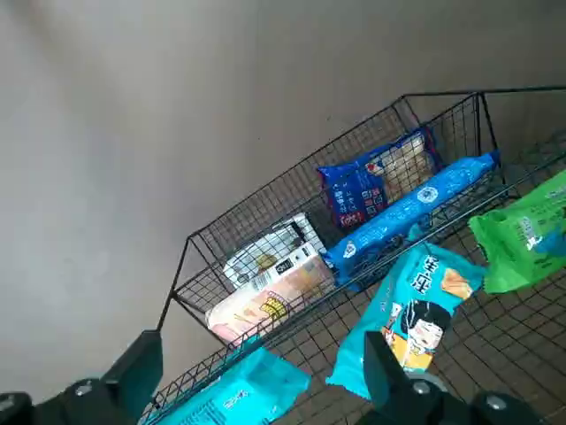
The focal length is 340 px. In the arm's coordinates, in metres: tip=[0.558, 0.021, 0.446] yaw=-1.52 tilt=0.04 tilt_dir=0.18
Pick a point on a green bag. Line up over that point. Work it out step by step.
Green bag: pixel (522, 236)
Going straight down, the gripper lands at: (281, 230)
Error right in the picture ≈ 0.150 m
Error up in the picture ≈ 0.036 m
Picture right, in the arm's axes = (cos(yaw), sin(yaw)) = (cos(-1.52), sin(-1.52)) = (0.051, -0.999)
Picture up, in the arm's axes = (-sin(yaw), cos(yaw)) = (0.999, 0.051)
Move = error right * picture right + error up * picture up = 0.150 * (0.051, -0.999) + 0.036 * (0.999, 0.051) = (0.044, -0.148) m
Target = tip + move = (0.558, 0.021) + (0.044, -0.148) = (0.602, -0.127) m
Distance to move = sqrt(0.044^2 + (-0.148)^2) = 0.154 m
Lined up already (within 0.02 m)? 0.154 >= 0.02, so no
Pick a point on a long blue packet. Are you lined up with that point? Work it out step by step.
Long blue packet: pixel (360, 247)
Going straight down, the gripper lands at: (281, 230)
Error right in the picture ≈ 0.092 m
Error up in the picture ≈ 0.000 m
Picture right, in the arm's axes = (cos(yaw), sin(yaw)) = (cos(-1.52), sin(-1.52)) = (0.051, -0.999)
Picture up, in the arm's axes = (-sin(yaw), cos(yaw)) = (0.999, 0.051)
Move = error right * picture right + error up * picture up = 0.092 * (0.051, -0.999) + 0.000 * (0.999, 0.051) = (0.005, -0.092) m
Target = tip + move = (0.558, 0.021) + (0.005, -0.092) = (0.563, -0.071) m
Distance to move = sqrt(0.005^2 + (-0.092)^2) = 0.092 m
Lined up (within 0.02 m)? 0.092 >= 0.02, so no
